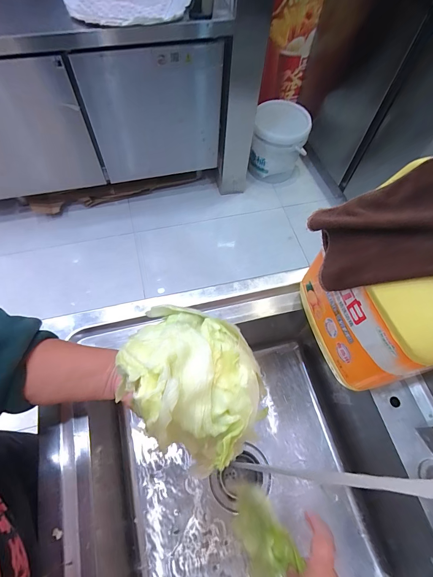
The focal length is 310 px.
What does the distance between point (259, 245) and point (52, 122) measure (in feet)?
3.284

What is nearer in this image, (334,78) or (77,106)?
(77,106)

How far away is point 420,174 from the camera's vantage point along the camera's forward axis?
0.994 ft

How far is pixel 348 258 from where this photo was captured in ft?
1.153

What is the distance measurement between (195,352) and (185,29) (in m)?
1.165

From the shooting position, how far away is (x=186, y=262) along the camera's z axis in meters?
1.510

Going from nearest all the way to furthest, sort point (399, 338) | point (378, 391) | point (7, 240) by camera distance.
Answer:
point (399, 338) < point (378, 391) < point (7, 240)

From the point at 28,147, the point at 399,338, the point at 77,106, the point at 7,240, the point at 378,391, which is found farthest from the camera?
the point at 7,240

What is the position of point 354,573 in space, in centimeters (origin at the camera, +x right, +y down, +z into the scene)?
(23.7, 48.8, 53.1)

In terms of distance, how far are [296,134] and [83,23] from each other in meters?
0.959

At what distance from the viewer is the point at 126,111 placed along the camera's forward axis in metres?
1.227

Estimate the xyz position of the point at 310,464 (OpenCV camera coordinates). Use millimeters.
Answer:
(180, 337, 594)

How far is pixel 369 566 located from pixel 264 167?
61.98 inches

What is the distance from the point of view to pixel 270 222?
61.64 inches

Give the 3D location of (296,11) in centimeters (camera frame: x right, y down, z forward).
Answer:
(33.3, -116.3, 129.9)

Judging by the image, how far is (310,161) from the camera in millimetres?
1749

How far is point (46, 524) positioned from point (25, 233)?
4.762 feet

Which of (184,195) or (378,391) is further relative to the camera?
(184,195)

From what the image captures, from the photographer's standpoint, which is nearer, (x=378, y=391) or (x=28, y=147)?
(x=378, y=391)

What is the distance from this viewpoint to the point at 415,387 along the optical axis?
18.91 inches

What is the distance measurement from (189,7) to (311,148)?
1.003 metres

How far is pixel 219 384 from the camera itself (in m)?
0.250

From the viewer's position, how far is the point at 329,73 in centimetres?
153.5
